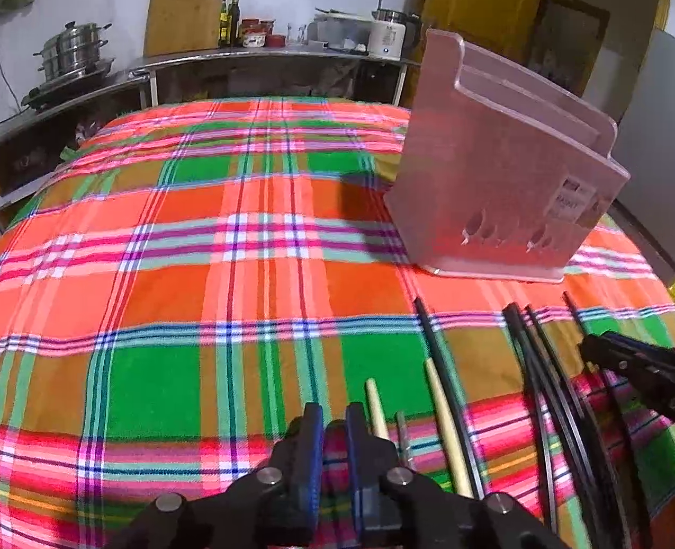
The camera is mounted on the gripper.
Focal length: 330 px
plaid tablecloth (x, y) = <154, 286>
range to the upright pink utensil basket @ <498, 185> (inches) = 6.3
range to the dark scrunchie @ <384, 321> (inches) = not in the image
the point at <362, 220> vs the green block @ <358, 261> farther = can't see any green block
